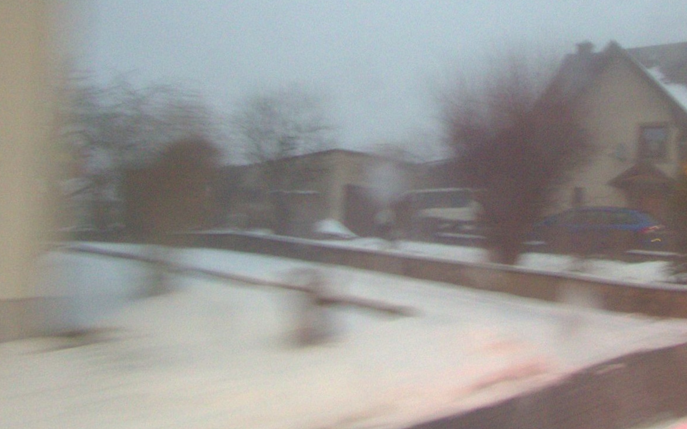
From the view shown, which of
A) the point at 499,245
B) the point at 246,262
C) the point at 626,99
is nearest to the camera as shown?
the point at 499,245

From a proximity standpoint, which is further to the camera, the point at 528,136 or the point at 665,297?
the point at 528,136

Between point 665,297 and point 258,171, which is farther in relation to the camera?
point 258,171

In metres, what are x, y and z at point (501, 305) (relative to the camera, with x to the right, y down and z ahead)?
(2.10, 1.16, 7.55)

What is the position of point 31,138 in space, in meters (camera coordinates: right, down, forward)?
(-2.59, -0.61, 5.22)

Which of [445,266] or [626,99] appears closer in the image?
[445,266]

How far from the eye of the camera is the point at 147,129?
7.18 metres

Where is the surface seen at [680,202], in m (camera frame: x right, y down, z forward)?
(5.34, -0.19, 8.71)

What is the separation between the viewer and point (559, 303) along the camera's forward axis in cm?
773

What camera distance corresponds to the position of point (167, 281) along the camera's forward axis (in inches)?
285

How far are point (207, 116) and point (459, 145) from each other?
440cm

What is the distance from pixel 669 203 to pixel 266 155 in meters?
8.37

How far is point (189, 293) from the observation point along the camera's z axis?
23.2 ft

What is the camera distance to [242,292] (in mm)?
7029

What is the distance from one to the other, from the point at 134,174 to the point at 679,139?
1920cm

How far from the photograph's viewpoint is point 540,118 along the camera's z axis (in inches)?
348

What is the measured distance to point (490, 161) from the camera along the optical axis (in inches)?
367

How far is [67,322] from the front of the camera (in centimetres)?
600

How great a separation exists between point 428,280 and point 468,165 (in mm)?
1991

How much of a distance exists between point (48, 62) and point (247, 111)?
8.59m

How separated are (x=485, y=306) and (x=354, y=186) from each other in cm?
1734

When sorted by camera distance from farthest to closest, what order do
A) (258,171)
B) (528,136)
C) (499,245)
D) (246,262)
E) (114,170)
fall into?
(258,171)
(246,262)
(499,245)
(528,136)
(114,170)

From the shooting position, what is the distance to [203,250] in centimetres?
1347
